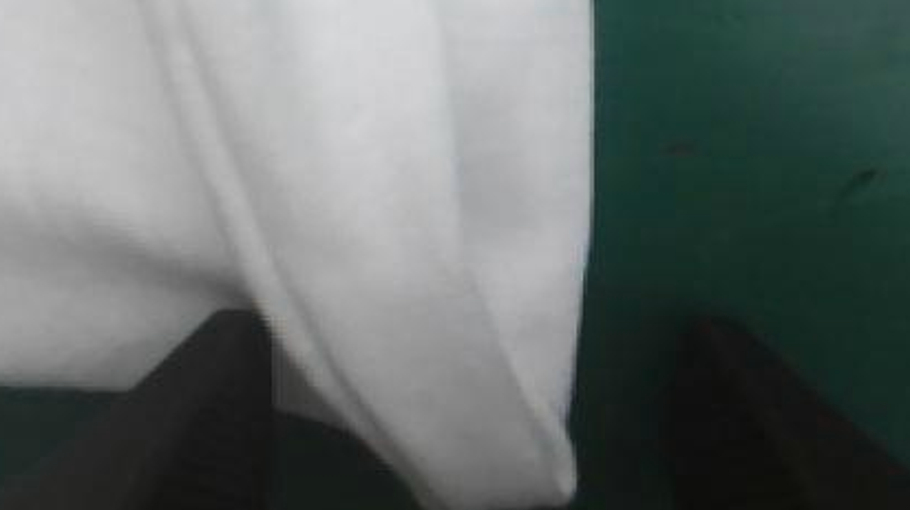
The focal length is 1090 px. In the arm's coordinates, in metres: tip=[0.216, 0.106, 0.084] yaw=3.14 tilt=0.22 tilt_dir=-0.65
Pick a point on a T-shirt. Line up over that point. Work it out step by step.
T-shirt: at (487, 444)
Where the gripper would land: (473, 392)
Error right in the picture ≈ 0.002 m
Error up in the picture ≈ -0.003 m
Picture right, in the arm's axes = (cos(yaw), sin(yaw)) = (cos(3.14), sin(3.14)) = (-1.000, 0.002)
Picture up, in the arm's axes = (-sin(yaw), cos(yaw)) = (-0.002, -1.000)
Move = error right × picture right + error up × picture up = 0.002 × (-1.000, 0.002) + (-0.003) × (-0.002, -1.000) = (-0.002, 0.003) m
Goal = tip + move = (0.216, 0.106) + (-0.002, 0.003) = (0.214, 0.109) m
Length of the move = √((-0.002)² + 0.003²) = 0.004 m
Lined up to begin with (within 0.02 m)? 0.004 < 0.02, so yes
